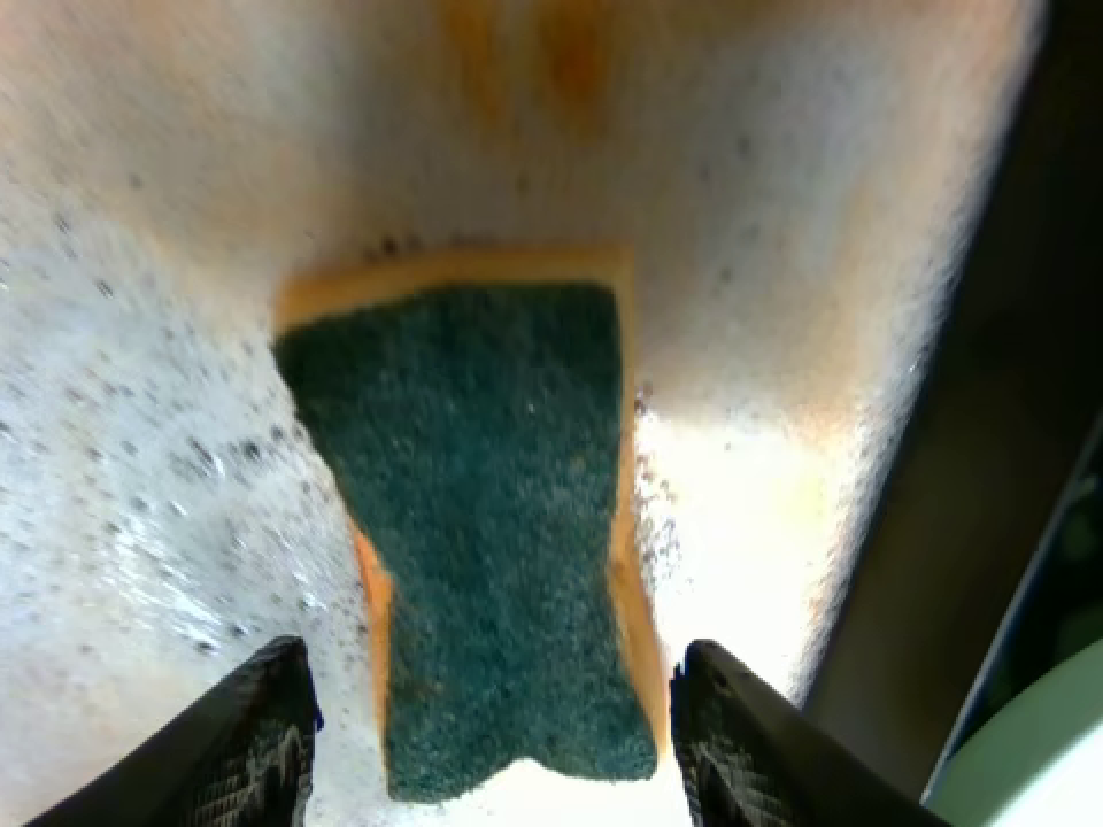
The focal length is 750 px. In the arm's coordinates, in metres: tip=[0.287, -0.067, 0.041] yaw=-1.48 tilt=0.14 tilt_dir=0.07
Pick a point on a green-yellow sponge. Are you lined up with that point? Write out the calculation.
Green-yellow sponge: at (486, 540)
Going straight down, the gripper lands at: (485, 592)
Error right in the picture: about 0.001 m
Error up in the picture: about 0.008 m
Picture right, in the arm's axes = (cos(yaw), sin(yaw)) = (cos(-1.48), sin(-1.48)) = (0.091, -0.996)
Picture up, in the arm's axes = (-sin(yaw), cos(yaw)) = (0.996, 0.091)
Move = error right * picture right + error up * picture up = 0.001 * (0.091, -0.996) + 0.008 * (0.996, 0.091) = (0.008, 0.000) m
Target = tip + move = (0.287, -0.067) + (0.008, 0.000) = (0.295, -0.067) m
Length of the move = sqrt(0.008^2 + 0.000^2) = 0.008 m
Lined up (within 0.02 m)? 0.008 < 0.02, so yes
